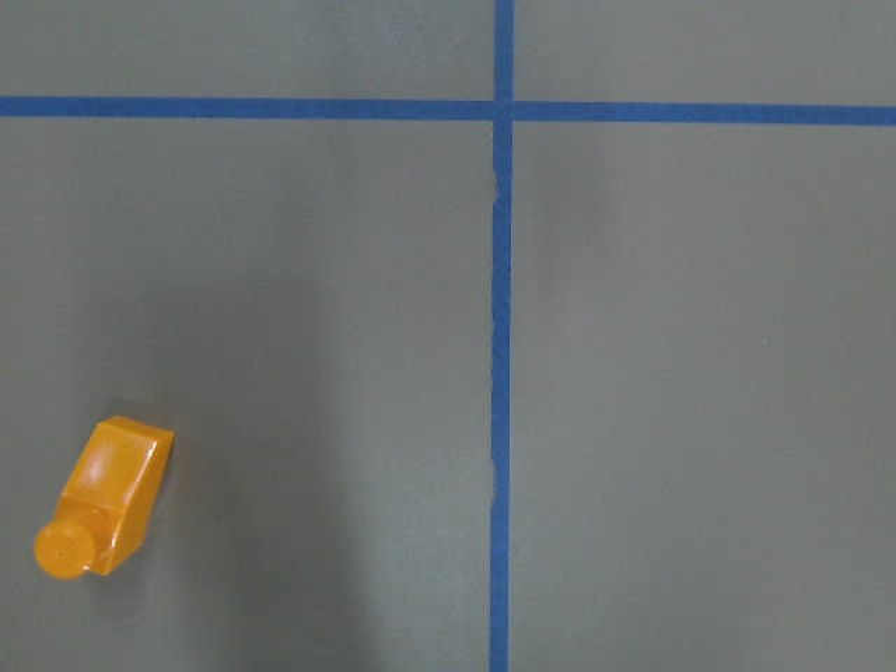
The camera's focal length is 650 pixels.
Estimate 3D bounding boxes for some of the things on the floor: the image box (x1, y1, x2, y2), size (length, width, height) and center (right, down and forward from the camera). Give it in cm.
- orange plastic bottle: [34, 416, 174, 580], [6.2, 3.5, 5.4], [-16.0, 7.4, 30.7] cm

